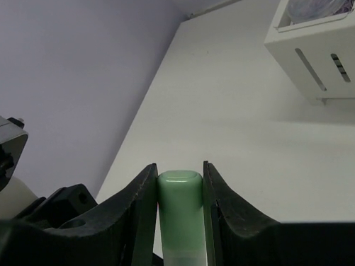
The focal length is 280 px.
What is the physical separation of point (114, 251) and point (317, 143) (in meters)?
0.332

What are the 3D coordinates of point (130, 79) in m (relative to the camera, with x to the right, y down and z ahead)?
(-0.120, -0.138, 0.734)

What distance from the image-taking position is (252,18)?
556mm

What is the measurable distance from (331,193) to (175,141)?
12.20 inches

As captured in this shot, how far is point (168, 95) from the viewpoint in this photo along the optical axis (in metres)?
0.651

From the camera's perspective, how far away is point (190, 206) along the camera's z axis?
0.450 feet

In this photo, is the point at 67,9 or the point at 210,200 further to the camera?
the point at 67,9

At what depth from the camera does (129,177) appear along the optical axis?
0.609 metres

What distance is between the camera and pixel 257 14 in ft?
1.813

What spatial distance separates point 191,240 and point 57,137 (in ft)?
1.868

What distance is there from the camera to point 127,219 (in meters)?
0.082

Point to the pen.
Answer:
(183,225)

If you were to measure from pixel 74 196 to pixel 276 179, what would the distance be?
264 mm

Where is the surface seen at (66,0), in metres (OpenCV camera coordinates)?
(-0.245, -0.293, 0.626)

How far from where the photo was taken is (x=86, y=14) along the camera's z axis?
65.5 cm

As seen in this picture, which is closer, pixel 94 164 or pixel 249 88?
pixel 249 88

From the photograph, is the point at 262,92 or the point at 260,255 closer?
the point at 260,255

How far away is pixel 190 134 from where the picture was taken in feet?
1.724
